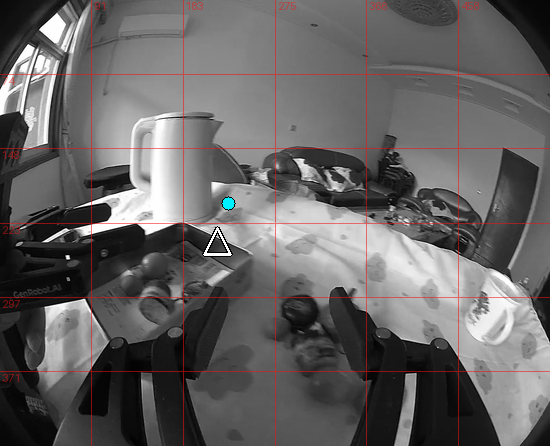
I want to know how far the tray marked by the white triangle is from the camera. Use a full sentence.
From the lens, the tray marked by the white triangle is about 29.3 cm away.
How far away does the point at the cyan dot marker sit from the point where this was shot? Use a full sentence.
In this image, the depth of the point at the cyan dot marker is roughly 48.5 cm.
